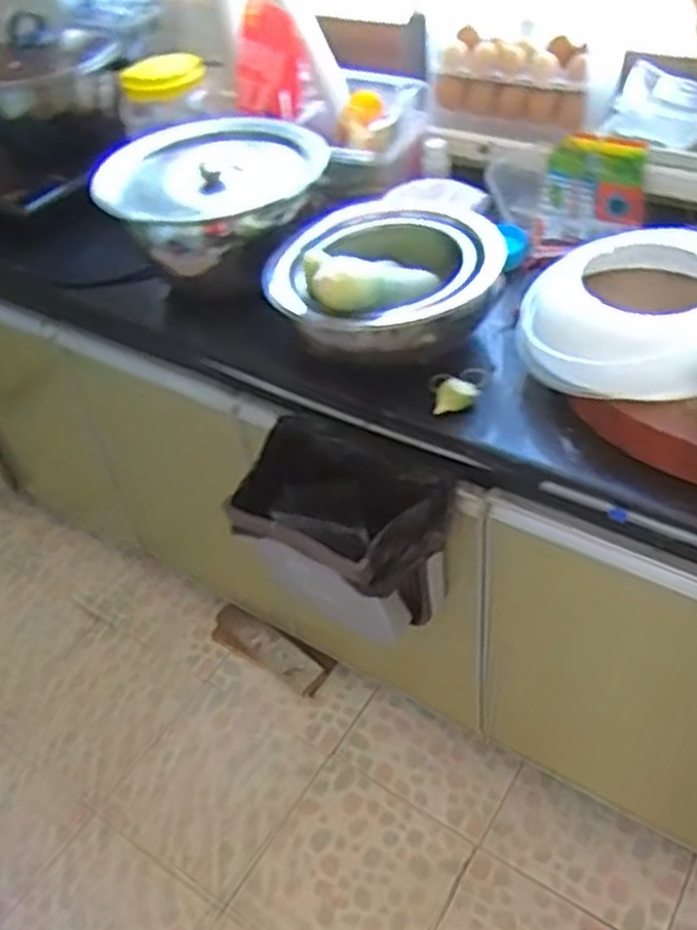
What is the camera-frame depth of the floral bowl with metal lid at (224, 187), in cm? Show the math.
Edge pixels: (136, 244), (317, 134)
Actual size across the view: about 29.3 cm
Size in pixels = sqrt((317 - 136)^2 + (244 - 134)^2) = 212 px
Focal length: about 810 px
Depth = focal length * actual size / size in pixels = 810 * 29.3 / 212 = 111.9 cm
